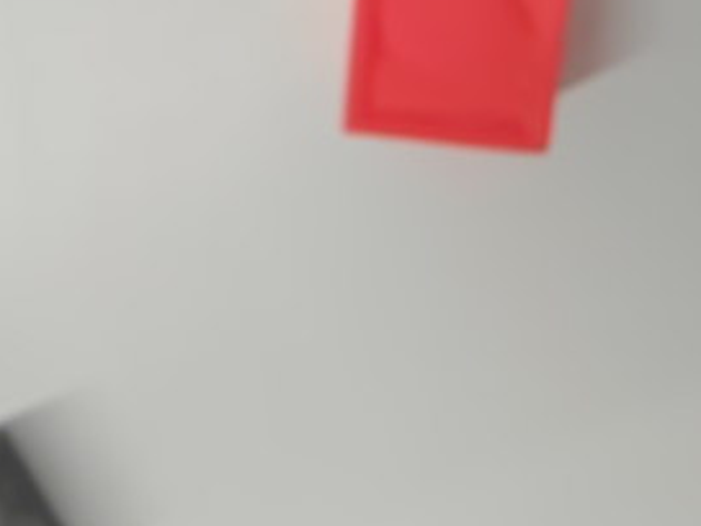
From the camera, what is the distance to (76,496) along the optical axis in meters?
0.437

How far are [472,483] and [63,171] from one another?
0.162 meters

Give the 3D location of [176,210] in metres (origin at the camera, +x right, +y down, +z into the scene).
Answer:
(-0.052, -0.016, 0.399)

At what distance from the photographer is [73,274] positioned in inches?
16.11

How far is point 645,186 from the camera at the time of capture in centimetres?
38.5

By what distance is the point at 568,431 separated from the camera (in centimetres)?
41.6

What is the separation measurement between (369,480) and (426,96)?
14.8 centimetres

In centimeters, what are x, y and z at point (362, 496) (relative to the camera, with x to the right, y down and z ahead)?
(0.4, 7.5, 42.9)

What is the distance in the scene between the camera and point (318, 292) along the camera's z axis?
40.5 centimetres

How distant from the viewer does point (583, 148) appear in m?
0.383

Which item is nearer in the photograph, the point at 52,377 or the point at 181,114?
the point at 181,114

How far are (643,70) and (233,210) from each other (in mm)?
129

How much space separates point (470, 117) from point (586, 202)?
0.071 m

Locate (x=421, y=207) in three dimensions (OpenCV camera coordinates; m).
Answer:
(0.021, -0.017, 0.393)

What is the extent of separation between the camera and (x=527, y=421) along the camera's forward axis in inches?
16.37

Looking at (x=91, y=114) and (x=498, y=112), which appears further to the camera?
(x=91, y=114)

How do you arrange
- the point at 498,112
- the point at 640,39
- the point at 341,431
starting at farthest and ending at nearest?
the point at 341,431
the point at 640,39
the point at 498,112

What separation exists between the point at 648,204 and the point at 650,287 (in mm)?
27

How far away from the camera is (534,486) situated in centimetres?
42.4

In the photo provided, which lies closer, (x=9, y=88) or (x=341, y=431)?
(x=9, y=88)

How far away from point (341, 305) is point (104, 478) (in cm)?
9.8

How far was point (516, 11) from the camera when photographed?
1.061 ft

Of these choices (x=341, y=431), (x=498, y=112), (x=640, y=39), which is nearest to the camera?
(x=498, y=112)
